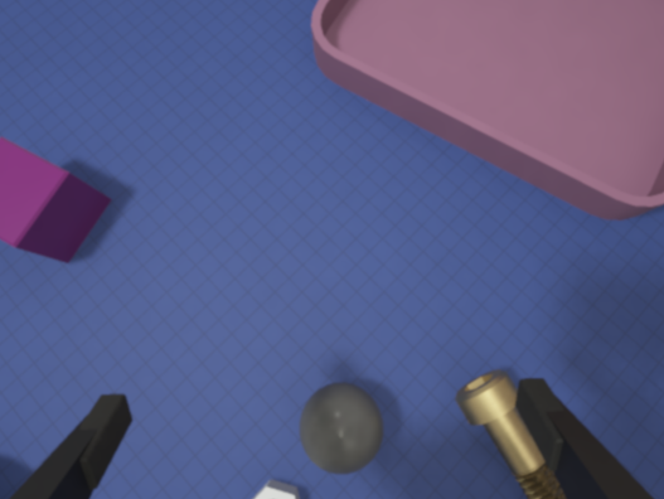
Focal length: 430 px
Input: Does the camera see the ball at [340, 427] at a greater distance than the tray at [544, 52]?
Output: nope
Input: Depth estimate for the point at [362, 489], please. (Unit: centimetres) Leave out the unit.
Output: 23.6
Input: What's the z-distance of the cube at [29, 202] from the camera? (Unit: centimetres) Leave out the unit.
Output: 22.7
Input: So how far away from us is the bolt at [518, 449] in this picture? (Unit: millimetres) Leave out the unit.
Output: 215
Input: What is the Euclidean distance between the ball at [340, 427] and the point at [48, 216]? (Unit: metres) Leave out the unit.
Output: 0.188
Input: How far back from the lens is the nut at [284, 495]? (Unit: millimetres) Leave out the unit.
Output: 224
